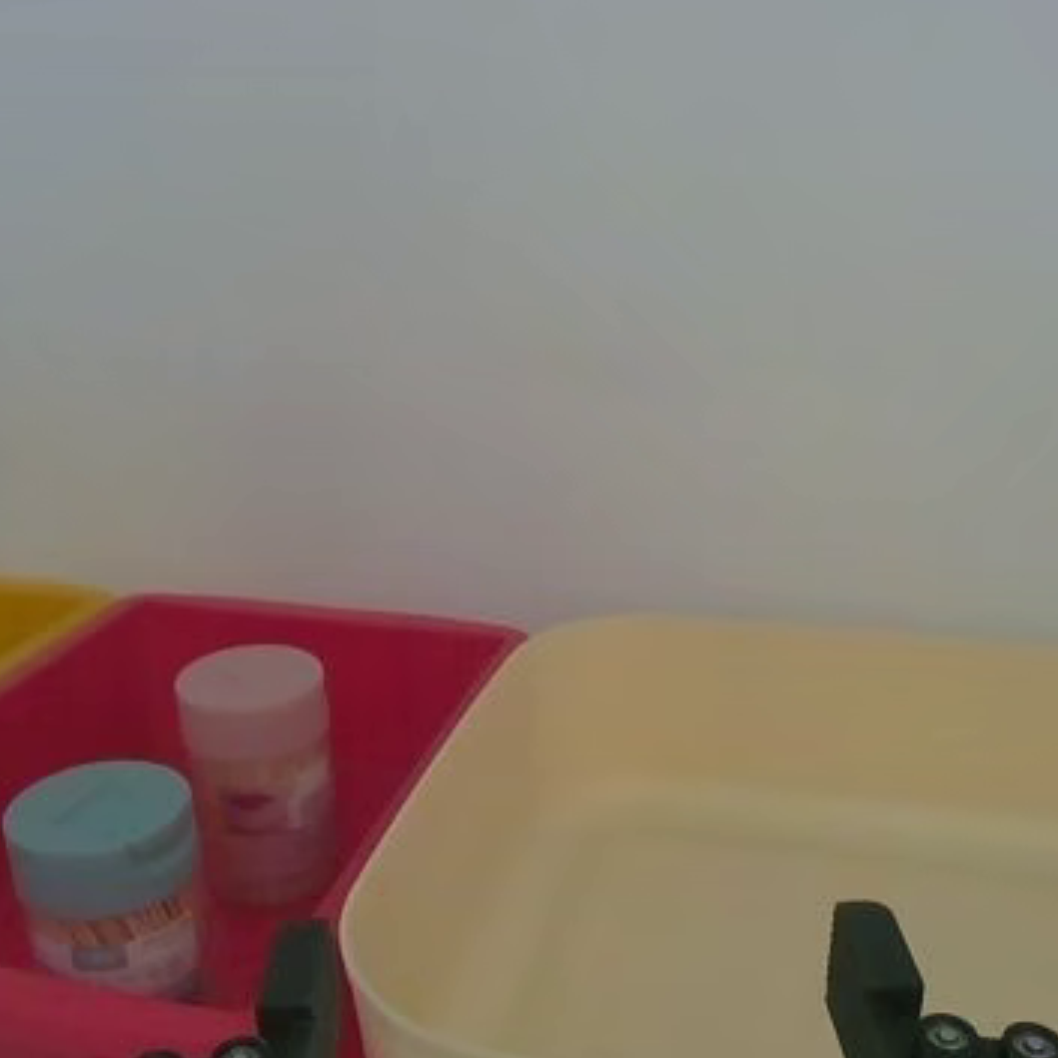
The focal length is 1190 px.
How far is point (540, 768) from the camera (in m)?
0.457
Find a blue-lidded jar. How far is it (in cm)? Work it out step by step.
Position in the image: (103, 852)
Edges: (16, 879), (199, 879)
Size in pixels = 199 - 16 = 183 px
True size ≈ 4.7 cm
Distance = focal length * true size / size in pixels = 1190 * 4.7 / 183 = 30.6 cm
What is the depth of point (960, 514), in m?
0.483
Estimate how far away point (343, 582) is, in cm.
56.0
